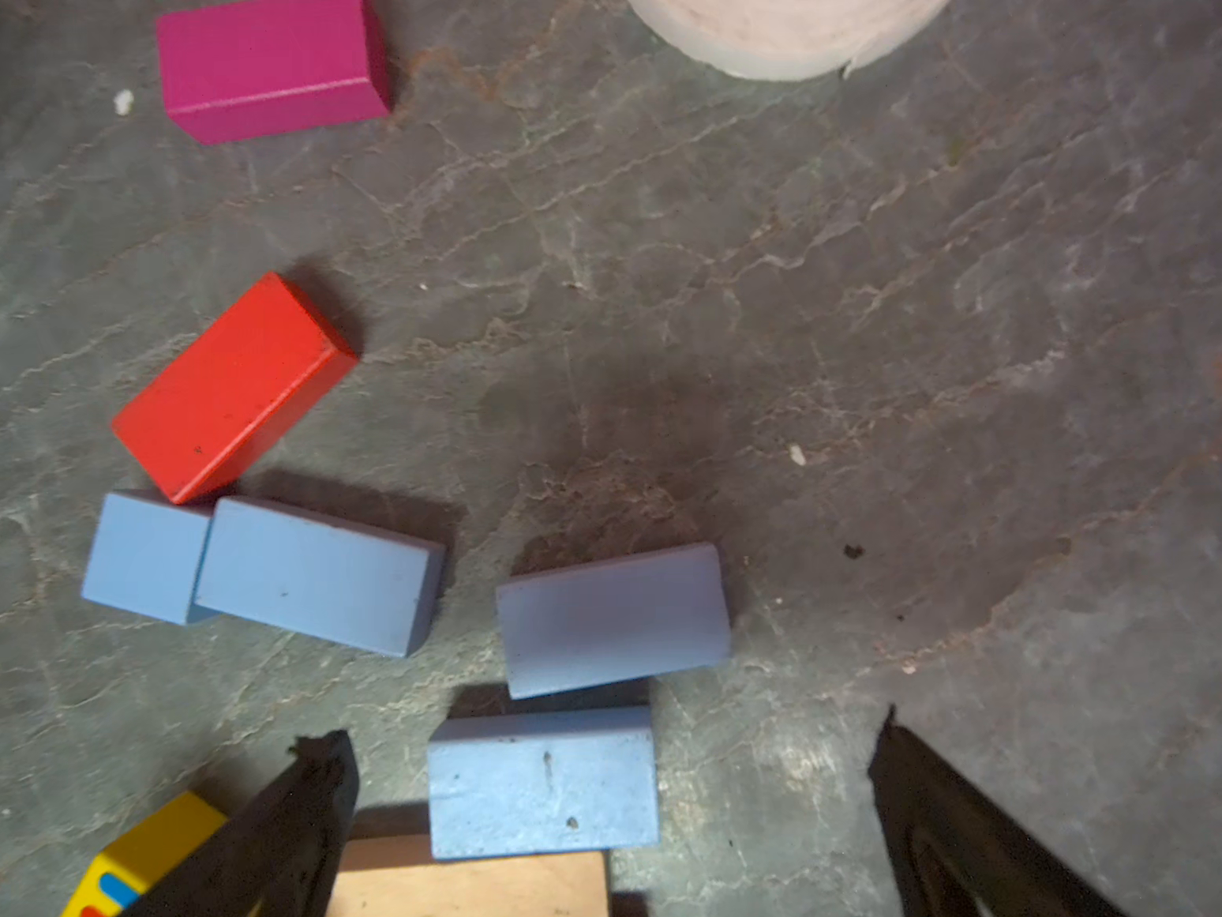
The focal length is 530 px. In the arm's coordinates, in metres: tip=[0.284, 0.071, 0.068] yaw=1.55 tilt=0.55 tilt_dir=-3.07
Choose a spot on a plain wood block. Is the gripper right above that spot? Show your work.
Plain wood block: pixel (409, 900)
Where the gripper would land: (620, 685)
Error right in the image ≈ -0.054 m
Error up in the image ≈ -0.053 m
Image right, in the arm's axes = (cos(yaw), sin(yaw)) = (cos(1.55), sin(1.55)) = (0.021, 1.000)
Image up, in the arm's axes = (-sin(yaw), cos(yaw)) = (-1.000, 0.021)
Move = error right · image right + error up · image up = -0.054 · (0.021, 1.000) + (-0.053) · (-1.000, 0.021) = (0.052, -0.055) m
Target = tip + move = (0.284, 0.071) + (0.052, -0.055) = (0.336, 0.016) m
Length of the move = √(0.052² + (-0.055)²) = 0.076 m
Lined up (within 0.02 m)? 0.076 ≥ 0.02, so no
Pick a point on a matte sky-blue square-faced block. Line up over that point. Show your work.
Matte sky-blue square-faced block: pixel (598, 623)
Where the gripper would land: (620, 685)
Error right in the image ≈ -0.005 m
Error up in the image ≈ 0.015 m
Image right, in the arm's axes = (cos(yaw), sin(yaw)) = (cos(1.55), sin(1.55)) = (0.021, 1.000)
Image up, in the arm's axes = (-sin(yaw), cos(yaw)) = (-1.000, 0.021)
Move = error right · image right + error up · image up = -0.005 · (0.021, 1.000) + 0.015 · (-1.000, 0.021) = (-0.015, -0.005) m
Target = tip + move = (0.284, 0.071) + (-0.015, -0.005) = (0.269, 0.066) m
Length of the move = √((-0.015)² + (-0.005)²) = 0.016 m
Lined up before moving (within 0.02 m)? 0.016 < 0.02, so yes
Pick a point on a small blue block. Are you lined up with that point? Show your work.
Small blue block: pixel (535, 781)
Where the gripper would land: (620, 685)
Error right in the image ≈ -0.022 m
Error up in the image ≈ -0.023 m
Image right, in the arm's axes = (cos(yaw), sin(yaw)) = (cos(1.55), sin(1.55)) = (0.021, 1.000)
Image up, in the arm's axes = (-sin(yaw), cos(yaw)) = (-1.000, 0.021)
Move = error right · image right + error up · image up = -0.022 · (0.021, 1.000) + (-0.023) · (-1.000, 0.021) = (0.023, -0.022) m
Target = tip + move = (0.284, 0.071) + (0.023, -0.022) = (0.307, 0.049) m
Length of the move = √(0.023² + (-0.022)²) = 0.032 m
Lined up (within 0.02 m)? 0.032 ≥ 0.02, so no
